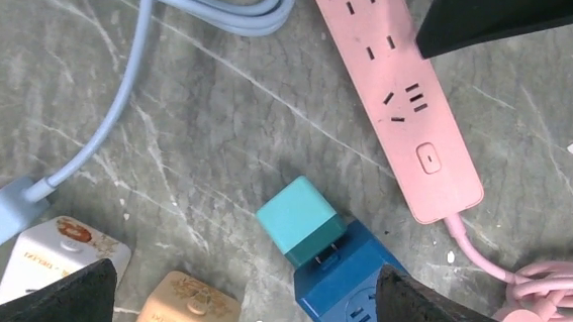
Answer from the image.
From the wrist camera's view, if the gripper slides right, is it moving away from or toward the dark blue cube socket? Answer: Toward.
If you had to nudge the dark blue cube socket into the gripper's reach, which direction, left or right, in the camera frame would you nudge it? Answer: Left.
